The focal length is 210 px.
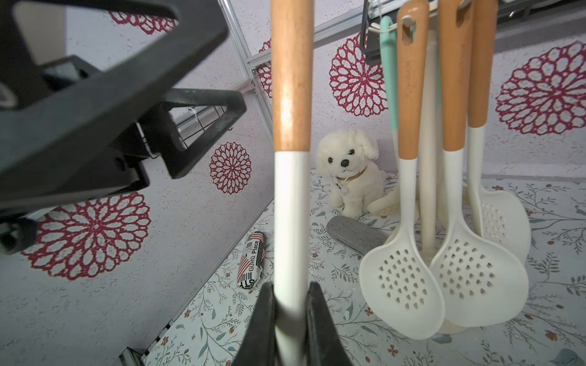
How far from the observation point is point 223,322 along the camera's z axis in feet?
1.548

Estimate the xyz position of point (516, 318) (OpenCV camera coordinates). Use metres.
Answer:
(0.337, 0.195, 0.306)

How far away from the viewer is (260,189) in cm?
83.2

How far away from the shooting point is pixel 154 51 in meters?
0.068

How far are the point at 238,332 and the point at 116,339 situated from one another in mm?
323

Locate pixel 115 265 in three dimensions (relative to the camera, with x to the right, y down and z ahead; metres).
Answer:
(-0.418, 0.192, 0.487)

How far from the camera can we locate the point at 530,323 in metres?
0.297

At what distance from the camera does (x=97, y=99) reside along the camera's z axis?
0.186 ft

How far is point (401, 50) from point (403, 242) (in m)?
0.215

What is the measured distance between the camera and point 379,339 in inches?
13.63

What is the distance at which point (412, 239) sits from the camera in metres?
0.263

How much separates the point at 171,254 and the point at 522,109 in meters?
0.918

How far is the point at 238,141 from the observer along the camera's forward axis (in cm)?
73.7

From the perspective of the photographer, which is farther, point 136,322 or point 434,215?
point 136,322

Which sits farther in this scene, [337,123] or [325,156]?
[337,123]

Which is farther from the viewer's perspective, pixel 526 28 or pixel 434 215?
pixel 526 28

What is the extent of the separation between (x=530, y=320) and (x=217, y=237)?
0.717m

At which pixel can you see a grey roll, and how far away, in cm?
[355, 235], 48.6 cm
